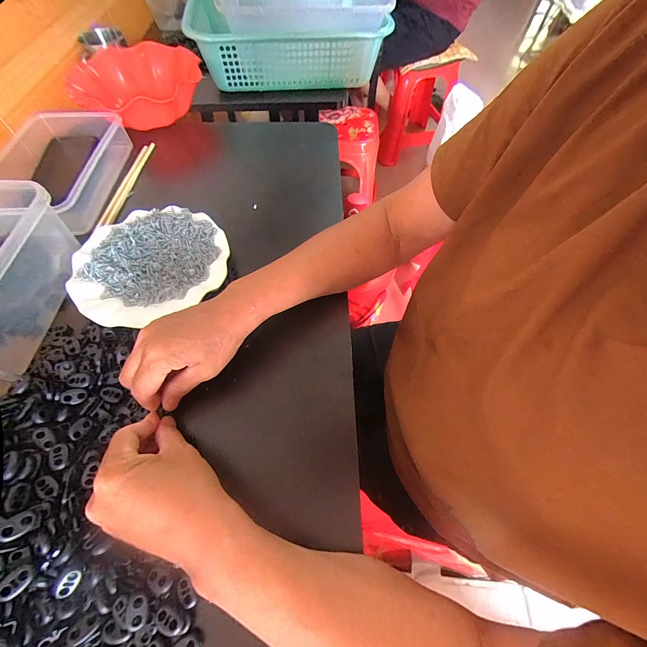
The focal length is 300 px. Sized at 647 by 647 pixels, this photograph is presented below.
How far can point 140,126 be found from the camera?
1.800 feet

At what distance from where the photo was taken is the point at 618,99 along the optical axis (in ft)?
0.540

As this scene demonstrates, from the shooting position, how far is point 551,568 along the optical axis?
0.163m

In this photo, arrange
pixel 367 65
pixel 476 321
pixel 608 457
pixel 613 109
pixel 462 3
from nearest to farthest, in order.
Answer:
1. pixel 608 457
2. pixel 613 109
3. pixel 476 321
4. pixel 367 65
5. pixel 462 3

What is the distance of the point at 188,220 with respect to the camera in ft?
1.300

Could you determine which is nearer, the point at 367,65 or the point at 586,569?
the point at 586,569

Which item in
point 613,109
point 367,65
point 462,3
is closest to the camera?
point 613,109

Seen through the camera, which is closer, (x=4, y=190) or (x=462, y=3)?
(x=4, y=190)

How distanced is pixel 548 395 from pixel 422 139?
1.864 meters

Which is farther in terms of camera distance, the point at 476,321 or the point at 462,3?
the point at 462,3

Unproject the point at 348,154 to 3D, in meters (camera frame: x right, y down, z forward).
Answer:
(0.093, -0.625, 1.094)

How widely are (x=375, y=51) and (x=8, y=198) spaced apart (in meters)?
0.644

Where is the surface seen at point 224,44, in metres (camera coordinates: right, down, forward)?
(-0.177, -0.500, 0.532)

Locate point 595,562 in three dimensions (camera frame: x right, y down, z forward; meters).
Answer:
(0.133, 0.117, 0.145)

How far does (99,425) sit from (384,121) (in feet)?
6.296

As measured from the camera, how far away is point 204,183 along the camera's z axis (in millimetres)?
707

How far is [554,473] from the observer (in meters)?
0.168

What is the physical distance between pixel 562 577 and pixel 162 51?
921 millimetres

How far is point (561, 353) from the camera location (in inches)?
6.93

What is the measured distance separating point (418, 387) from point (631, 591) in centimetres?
21.4

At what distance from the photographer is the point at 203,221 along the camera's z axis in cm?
39.8

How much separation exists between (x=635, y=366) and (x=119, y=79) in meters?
0.879

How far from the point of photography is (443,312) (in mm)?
309
